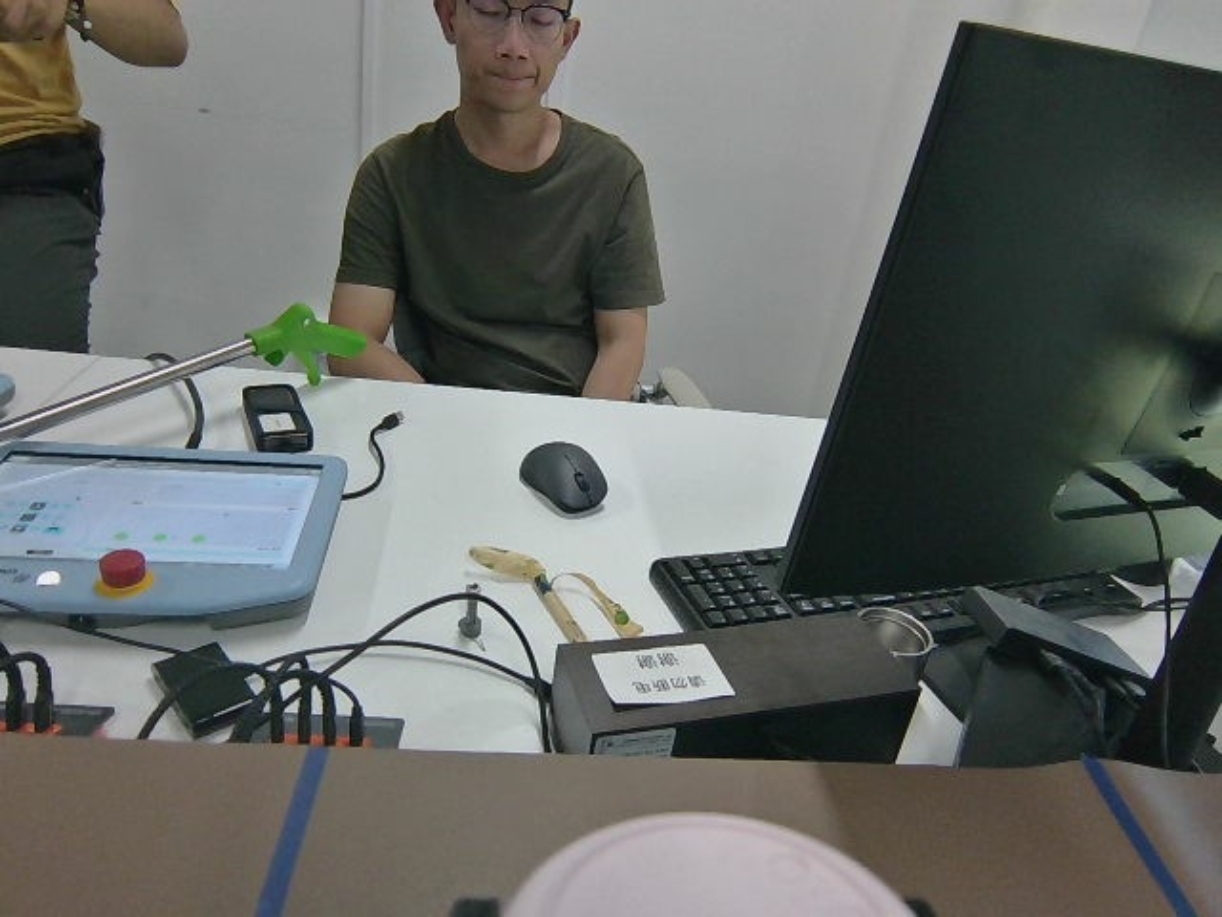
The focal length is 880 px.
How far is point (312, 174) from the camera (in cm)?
211.1
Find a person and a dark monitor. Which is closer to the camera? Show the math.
Person: at (501, 247), depth ~ 130.8 cm
Dark monitor: at (1030, 323), depth ~ 46.8 cm
Compare the depths: 46.8 < 130.8
Closer to the camera: dark monitor
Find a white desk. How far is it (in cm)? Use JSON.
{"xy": [440, 574], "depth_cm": 73.3}
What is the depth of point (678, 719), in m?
0.519
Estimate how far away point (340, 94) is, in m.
2.039
